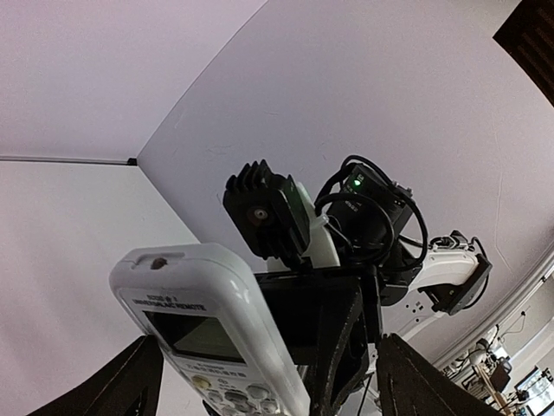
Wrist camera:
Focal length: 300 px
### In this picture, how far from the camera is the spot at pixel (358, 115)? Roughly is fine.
0.68 m

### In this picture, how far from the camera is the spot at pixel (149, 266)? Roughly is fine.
0.08 m

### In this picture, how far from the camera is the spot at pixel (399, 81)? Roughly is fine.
0.64 m

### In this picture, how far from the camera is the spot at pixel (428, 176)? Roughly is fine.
0.64 m

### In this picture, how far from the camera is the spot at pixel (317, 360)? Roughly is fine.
0.13 m

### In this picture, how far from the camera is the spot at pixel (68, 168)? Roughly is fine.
0.58 m

